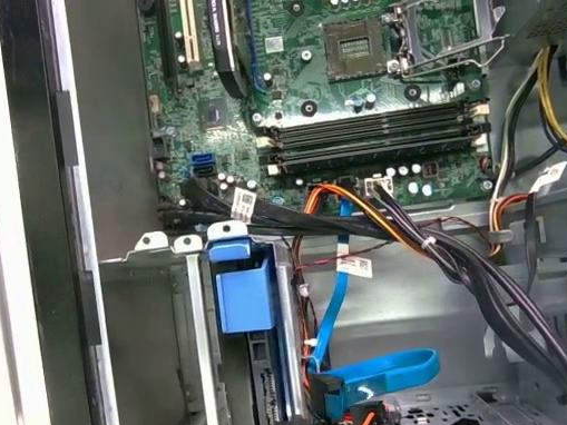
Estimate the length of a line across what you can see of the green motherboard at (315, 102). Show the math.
Actual size ≈ 24.4 cm
Opposite edges: (149, 104), (485, 101)
Apparent size = sqrt((485 - 149)^2 + (104 - 101)^2) = 336 px
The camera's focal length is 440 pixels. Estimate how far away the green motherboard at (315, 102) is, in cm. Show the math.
Distance = focal length * actual size / apparent size = 440 * 24.4 / 336 = 32.0 cm
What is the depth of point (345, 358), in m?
0.35
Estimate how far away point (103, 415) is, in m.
0.19
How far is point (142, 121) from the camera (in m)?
0.32
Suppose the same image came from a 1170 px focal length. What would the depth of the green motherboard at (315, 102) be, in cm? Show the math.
Distance = focal length * actual size / apparent size = 1170 * 24.4 / 336 = 85.0 cm
